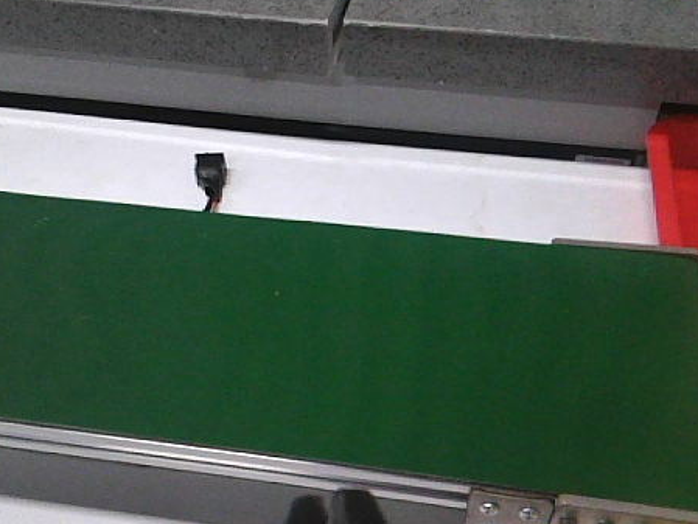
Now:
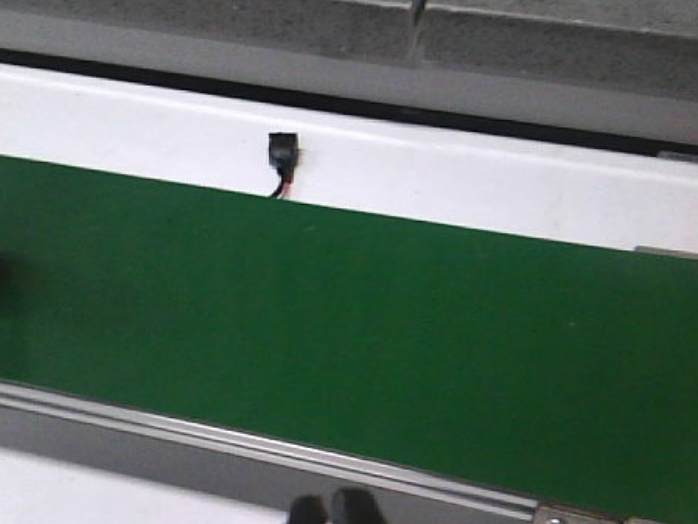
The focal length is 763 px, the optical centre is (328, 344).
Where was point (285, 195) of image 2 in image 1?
[214, 211]
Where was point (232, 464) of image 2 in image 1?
[168, 476]
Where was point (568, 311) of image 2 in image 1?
[492, 304]
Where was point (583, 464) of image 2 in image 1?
[514, 448]
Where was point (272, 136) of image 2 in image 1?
[199, 156]
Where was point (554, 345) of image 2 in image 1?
[481, 338]
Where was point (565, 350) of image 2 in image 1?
[491, 341]
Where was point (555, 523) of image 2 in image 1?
[489, 507]
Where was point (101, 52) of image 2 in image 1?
[24, 82]
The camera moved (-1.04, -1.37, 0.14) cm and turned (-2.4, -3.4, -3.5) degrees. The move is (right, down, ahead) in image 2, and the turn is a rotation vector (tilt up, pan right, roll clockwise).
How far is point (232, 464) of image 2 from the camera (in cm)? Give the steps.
Same point in image 1: (168, 476)
Lens distortion: small
Corrected for the turn = (168, 476) rotated by (2.4, 3.4, 3.5) degrees = (209, 434)
Parallax in y = 434 - 464 = -30 px
Pixels from centre = 434 - 344 = 90 px
Depth = (focal length * move down - pixels from centre * move ahead) / parallax = (763 * (-1.37) - 90 * 0.14) / (-30) = (-1045.31 - 12.6) / (-30) = -1057.91 / (-30) = 35.3 cm
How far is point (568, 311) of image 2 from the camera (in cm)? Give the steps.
Same point in image 1: (492, 304)
Lens distortion: small
Corrected for the turn = (492, 304) rotated by (2.4, 3.4, 3.5) degrees = (544, 283)
Parallax in y = 283 - 311 = -28 px
Pixels from centre = 283 - 344 = -61 px
Depth = (focal length * move down - pixels from centre * move ahead) / parallax = (763 * (-1.37) - (-61) * 0.14) / (-28) = (-1045.31 - (-8.54)) / (-28) = -1036.77 / (-28) = 37.0 cm
